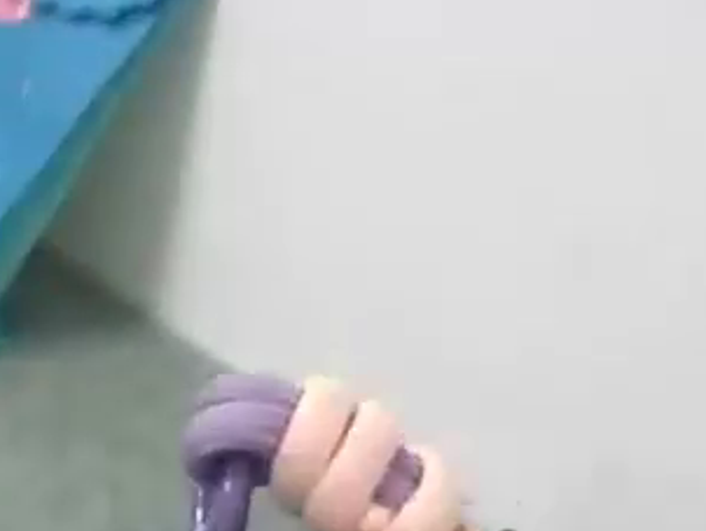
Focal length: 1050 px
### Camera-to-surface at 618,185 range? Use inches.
Around 18.6 inches

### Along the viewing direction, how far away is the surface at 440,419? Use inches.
Around 21.7 inches

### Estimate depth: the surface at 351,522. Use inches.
Around 4.3 inches

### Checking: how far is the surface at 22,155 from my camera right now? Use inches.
Around 22.5 inches

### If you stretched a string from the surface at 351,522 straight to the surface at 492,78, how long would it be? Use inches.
Around 16.2 inches

